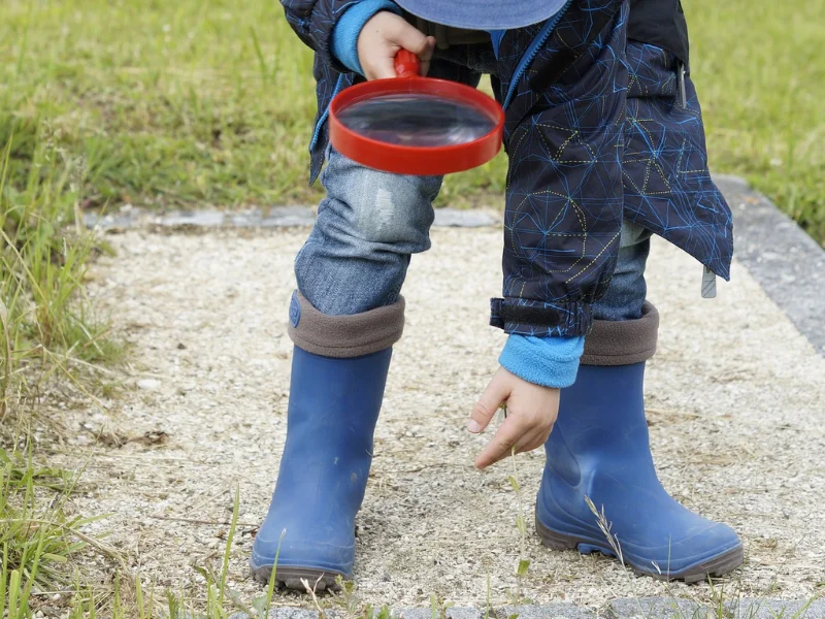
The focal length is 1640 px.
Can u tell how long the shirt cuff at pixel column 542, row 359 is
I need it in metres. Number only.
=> 0.06
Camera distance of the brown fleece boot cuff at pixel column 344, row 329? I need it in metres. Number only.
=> 1.44
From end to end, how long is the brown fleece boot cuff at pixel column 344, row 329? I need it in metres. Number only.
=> 0.10
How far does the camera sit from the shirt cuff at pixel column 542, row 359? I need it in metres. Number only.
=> 1.34
